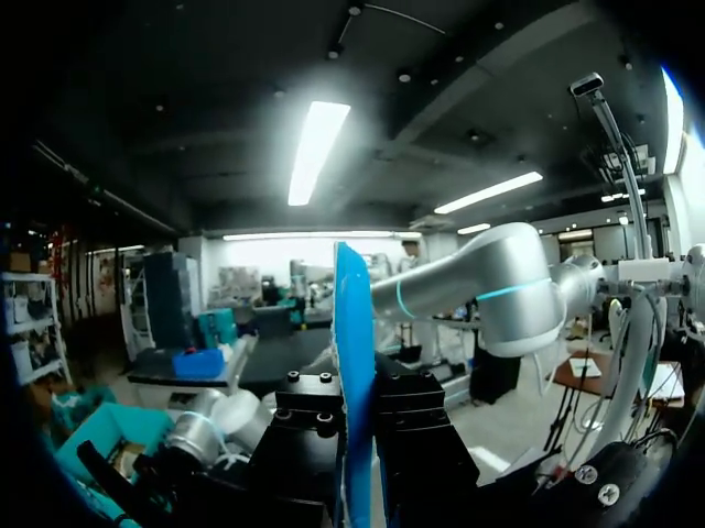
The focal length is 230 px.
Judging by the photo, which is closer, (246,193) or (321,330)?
(321,330)

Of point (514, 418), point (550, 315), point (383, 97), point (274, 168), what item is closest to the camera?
point (550, 315)

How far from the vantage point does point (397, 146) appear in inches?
97.53

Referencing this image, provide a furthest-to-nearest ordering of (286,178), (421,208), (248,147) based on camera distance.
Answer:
1. (421,208)
2. (286,178)
3. (248,147)

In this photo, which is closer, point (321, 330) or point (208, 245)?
point (321, 330)

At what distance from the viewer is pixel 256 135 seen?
239.6 cm

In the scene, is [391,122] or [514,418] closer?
[514,418]

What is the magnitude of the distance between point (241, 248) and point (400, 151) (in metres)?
4.425

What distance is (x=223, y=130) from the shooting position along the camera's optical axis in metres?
2.120

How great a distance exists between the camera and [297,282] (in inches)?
53.15

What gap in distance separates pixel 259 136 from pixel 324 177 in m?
1.478

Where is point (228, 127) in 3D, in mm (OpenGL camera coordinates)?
(-1581, 1735, -2087)

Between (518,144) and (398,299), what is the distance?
3556 mm

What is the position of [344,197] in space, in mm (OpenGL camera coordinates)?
(-284, 1362, -4191)

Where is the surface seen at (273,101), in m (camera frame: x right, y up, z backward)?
(-0.910, 1.793, -1.868)

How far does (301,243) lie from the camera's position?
18.561ft

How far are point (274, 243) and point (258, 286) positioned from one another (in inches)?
44.44

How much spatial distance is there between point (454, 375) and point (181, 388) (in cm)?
203.9

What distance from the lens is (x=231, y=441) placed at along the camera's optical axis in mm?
280

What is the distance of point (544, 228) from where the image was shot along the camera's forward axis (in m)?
5.029

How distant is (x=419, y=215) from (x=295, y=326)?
435.1 cm

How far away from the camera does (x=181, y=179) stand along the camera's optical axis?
9.933 feet

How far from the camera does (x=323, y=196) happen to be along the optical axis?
447.7cm
